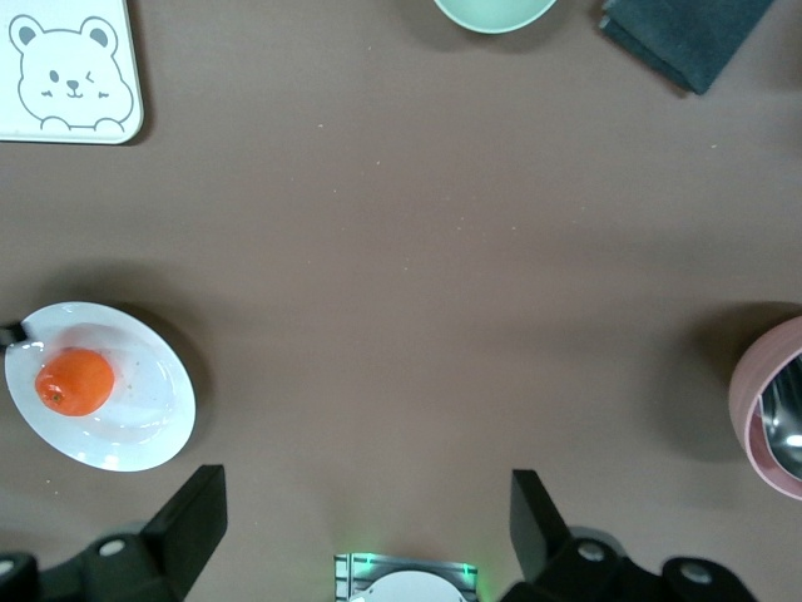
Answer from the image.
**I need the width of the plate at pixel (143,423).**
21.7 centimetres

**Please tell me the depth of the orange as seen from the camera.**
53.7 centimetres

